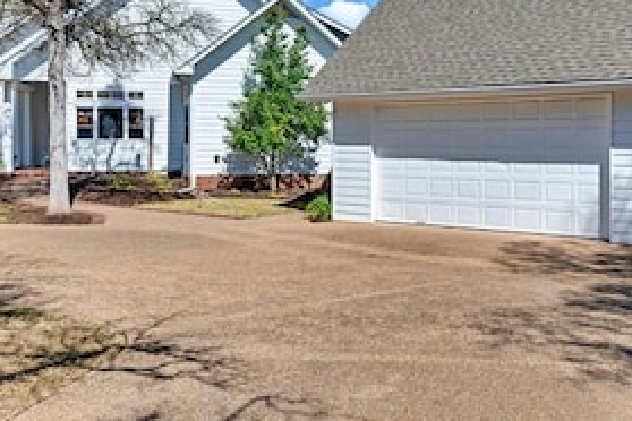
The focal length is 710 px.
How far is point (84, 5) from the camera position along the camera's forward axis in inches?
623

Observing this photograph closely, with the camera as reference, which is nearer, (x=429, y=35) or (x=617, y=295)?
(x=617, y=295)

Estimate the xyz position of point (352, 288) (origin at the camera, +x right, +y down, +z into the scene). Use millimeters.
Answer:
(455, 894, 8397)

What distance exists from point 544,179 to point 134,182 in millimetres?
12786

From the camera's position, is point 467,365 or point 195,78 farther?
point 195,78

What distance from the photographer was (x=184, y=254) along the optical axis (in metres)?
10.8

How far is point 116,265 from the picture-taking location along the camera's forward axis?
32.6 ft

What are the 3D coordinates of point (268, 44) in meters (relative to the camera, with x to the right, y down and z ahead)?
(-1.23, -4.50, 18.91)

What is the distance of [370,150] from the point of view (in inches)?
575

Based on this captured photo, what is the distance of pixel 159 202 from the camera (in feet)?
59.5

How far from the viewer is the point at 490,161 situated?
1297cm

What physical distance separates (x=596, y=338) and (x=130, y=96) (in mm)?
19145

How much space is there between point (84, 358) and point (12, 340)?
858mm

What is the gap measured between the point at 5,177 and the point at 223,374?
64.9ft

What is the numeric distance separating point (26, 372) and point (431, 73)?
376 inches

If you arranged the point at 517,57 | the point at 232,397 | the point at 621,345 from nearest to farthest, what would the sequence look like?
the point at 232,397, the point at 621,345, the point at 517,57

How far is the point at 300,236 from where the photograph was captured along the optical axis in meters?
12.7

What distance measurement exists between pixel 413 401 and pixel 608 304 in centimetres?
361

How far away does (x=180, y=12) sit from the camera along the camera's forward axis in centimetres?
2139

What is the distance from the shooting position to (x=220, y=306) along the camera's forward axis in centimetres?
759

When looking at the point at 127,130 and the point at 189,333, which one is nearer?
the point at 189,333

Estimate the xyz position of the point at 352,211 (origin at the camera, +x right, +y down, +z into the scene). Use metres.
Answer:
(0.81, -0.01, 14.96)

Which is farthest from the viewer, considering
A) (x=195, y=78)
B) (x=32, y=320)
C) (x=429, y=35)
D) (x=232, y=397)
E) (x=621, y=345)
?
(x=195, y=78)
